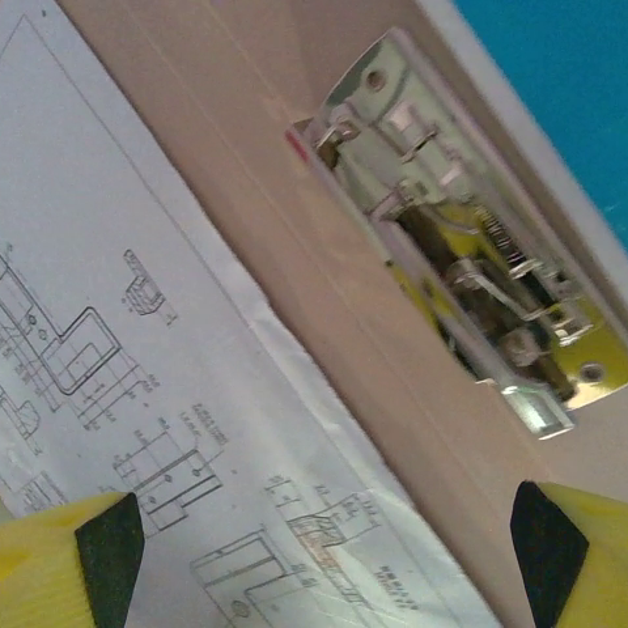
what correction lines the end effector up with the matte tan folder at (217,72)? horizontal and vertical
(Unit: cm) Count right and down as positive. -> (-3.1, -7.4)
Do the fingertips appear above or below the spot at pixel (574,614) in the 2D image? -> above
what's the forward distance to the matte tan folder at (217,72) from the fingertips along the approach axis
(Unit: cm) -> 9.3
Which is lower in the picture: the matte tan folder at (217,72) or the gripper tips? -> the gripper tips
